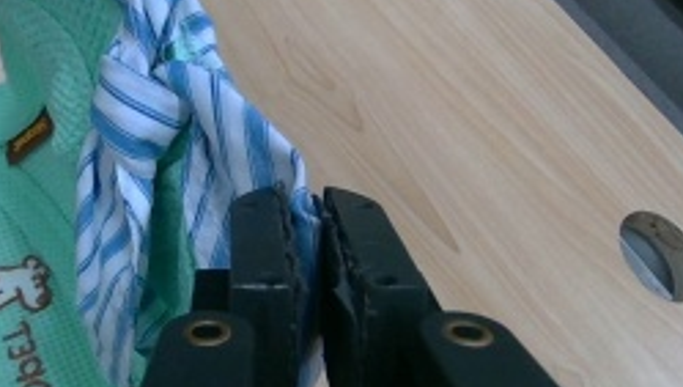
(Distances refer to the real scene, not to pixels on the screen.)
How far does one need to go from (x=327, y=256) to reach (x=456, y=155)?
22.5 cm

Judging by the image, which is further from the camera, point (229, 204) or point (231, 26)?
point (231, 26)

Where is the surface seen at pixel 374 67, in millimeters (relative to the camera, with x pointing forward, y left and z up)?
(314, -16, 65)

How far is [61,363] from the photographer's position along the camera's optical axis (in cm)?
19.0

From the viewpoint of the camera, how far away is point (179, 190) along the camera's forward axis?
99 mm

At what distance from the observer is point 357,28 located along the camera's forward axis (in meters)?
0.32

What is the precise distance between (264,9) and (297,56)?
0.03 m

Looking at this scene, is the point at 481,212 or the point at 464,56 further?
the point at 464,56

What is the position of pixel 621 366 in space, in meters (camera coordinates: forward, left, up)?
(0.286, -0.123, -0.077)

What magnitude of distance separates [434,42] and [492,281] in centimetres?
13.7

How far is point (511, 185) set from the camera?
1.021 feet

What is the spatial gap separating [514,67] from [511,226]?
10.3cm

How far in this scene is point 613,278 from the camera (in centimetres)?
30.8

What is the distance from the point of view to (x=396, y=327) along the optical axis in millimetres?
76

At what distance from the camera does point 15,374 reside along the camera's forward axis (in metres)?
0.18

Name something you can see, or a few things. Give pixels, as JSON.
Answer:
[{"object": "striped tie", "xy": [146, 105]}]

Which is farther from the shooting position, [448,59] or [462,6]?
[462,6]

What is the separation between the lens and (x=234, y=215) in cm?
8.7
